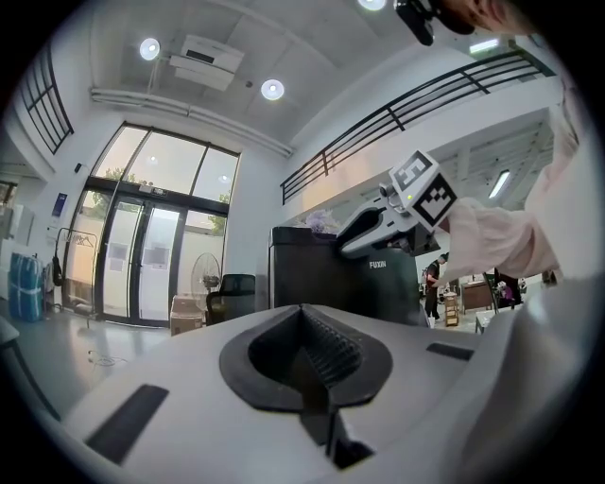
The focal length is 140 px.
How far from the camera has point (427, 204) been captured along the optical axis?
138 millimetres

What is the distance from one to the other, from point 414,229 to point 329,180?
253.8cm

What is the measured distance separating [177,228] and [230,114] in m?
3.498

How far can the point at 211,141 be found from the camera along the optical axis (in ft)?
10.481

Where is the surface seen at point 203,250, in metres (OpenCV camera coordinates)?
(-2.117, 0.303, 2.759)

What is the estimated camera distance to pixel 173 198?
96.36 inches

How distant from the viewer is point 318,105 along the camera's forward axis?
9.990 feet

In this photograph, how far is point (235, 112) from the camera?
10.790ft

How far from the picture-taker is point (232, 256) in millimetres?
2913

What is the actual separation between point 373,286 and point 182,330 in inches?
100.83

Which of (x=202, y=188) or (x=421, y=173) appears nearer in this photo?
(x=421, y=173)

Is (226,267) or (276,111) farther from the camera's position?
(276,111)

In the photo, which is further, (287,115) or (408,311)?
(287,115)

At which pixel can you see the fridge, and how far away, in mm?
(312,274), 210 mm

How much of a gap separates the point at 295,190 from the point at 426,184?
3.626 m

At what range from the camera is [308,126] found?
3347 millimetres

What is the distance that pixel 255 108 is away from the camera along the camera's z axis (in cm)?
338.1

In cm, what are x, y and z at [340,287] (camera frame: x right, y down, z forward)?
(6.0, 7.7, 20.2)
